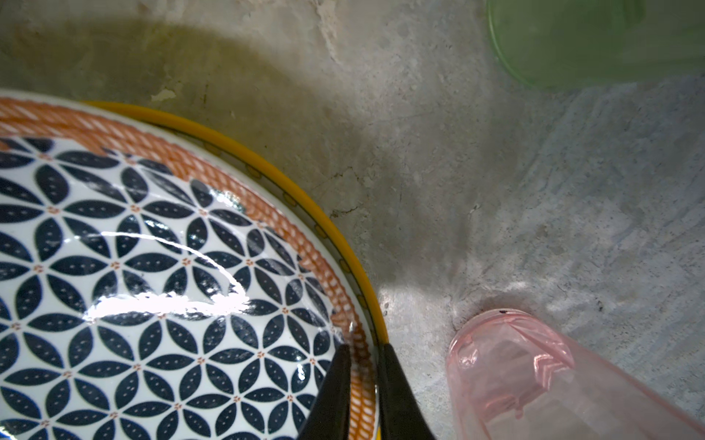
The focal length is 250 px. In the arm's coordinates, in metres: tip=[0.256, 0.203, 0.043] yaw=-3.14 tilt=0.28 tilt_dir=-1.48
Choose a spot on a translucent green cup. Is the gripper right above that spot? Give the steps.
Translucent green cup: pixel (564, 43)
Spot straight below the gripper: (361, 302)
Gap right in the picture: about 0.087 m
Gap up in the picture: about 0.116 m
Picture right, in the arm's axes = (cos(yaw), sin(yaw)) = (cos(-3.14), sin(-3.14)) = (-1.000, -0.002)
Picture up, in the arm's axes = (-sin(yaw), cos(yaw)) = (0.002, -1.000)
Move = gap right * picture right + gap up * picture up = 0.087 * (-1.000, -0.002) + 0.116 * (0.002, -1.000) = (-0.087, -0.116) m
Goal = tip + move = (0.256, 0.203) + (-0.087, -0.116) = (0.169, 0.087) m
Distance to move = sqrt((-0.087)^2 + (-0.116)^2) = 0.145 m
Lined up (within 0.02 m)? 0.145 >= 0.02, so no
